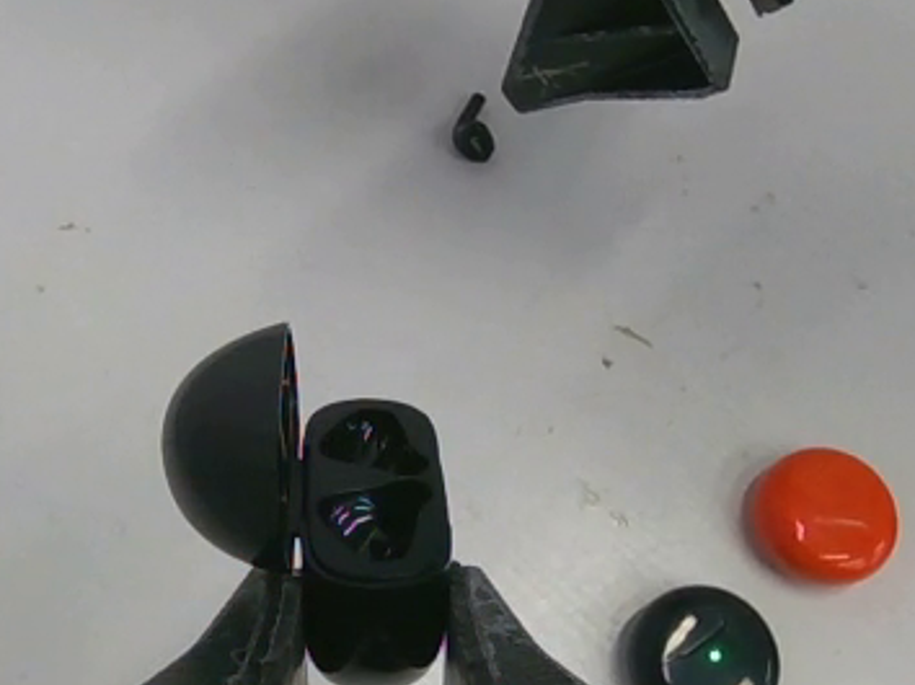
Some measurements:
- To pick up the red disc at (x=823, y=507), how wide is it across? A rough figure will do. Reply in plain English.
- A grasp on the red disc at (x=823, y=507) requires a jaw opening of about 49 millimeters.
